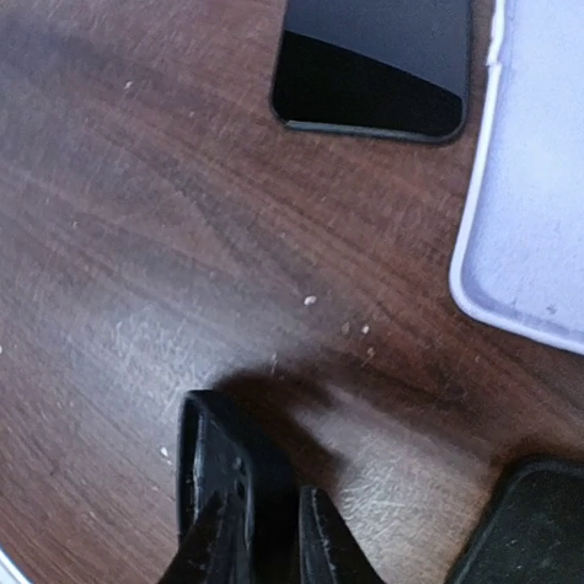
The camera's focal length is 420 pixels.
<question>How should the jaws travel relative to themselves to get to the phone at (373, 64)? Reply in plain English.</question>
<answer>Your fingertips get to the phone at (373, 64) if you move the hand 3.8 cm right, 10.6 cm up and 8.8 cm forward.</answer>
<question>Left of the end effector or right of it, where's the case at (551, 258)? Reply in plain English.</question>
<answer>Relative to the gripper, the case at (551, 258) is on the right.</answer>
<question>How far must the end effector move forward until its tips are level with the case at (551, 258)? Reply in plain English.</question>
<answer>The case at (551, 258) lies ahead of the gripper tips, along the gripper axis, by 4.3 cm.</answer>
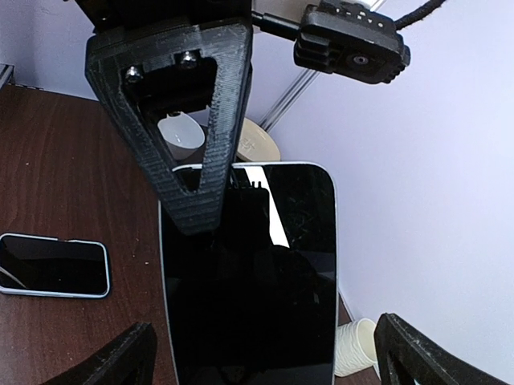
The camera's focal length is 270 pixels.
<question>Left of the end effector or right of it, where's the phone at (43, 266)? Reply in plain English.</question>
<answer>Relative to the gripper, the phone at (43, 266) is on the left.</answer>
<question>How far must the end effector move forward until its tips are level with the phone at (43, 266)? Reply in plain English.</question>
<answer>The phone at (43, 266) lies ahead of the gripper tips, along the gripper axis, by 12.5 cm.</answer>
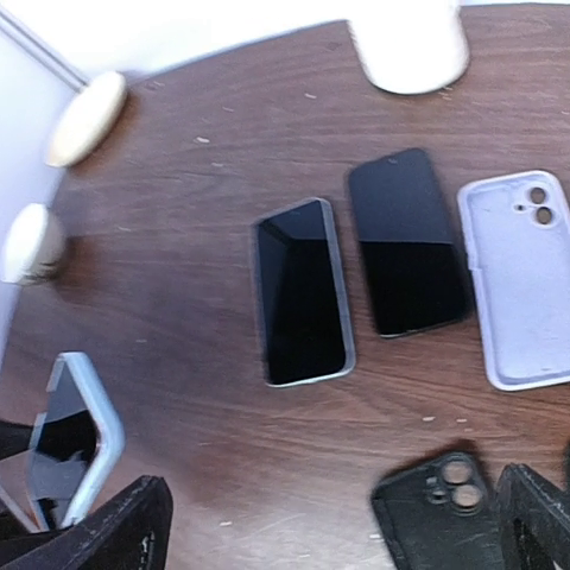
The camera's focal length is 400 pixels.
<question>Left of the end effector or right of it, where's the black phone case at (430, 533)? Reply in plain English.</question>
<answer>Relative to the gripper, the black phone case at (430, 533) is on the right.</answer>
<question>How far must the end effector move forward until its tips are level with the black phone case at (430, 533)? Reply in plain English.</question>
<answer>The black phone case at (430, 533) lies ahead of the gripper tips, along the gripper axis, by 7.3 cm.</answer>
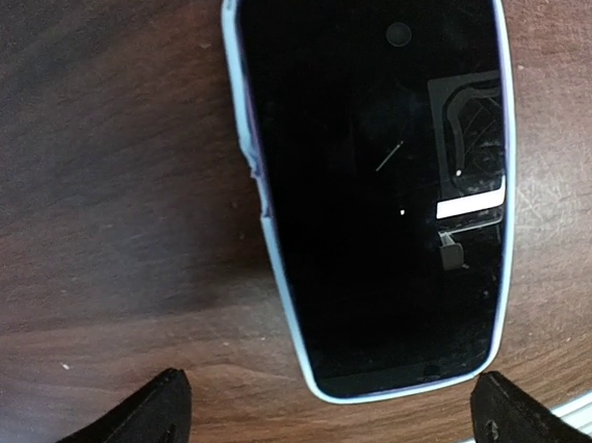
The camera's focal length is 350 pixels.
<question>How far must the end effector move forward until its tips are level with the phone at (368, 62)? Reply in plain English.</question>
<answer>The phone lies ahead of the gripper tips, along the gripper axis, by 3.0 cm.</answer>
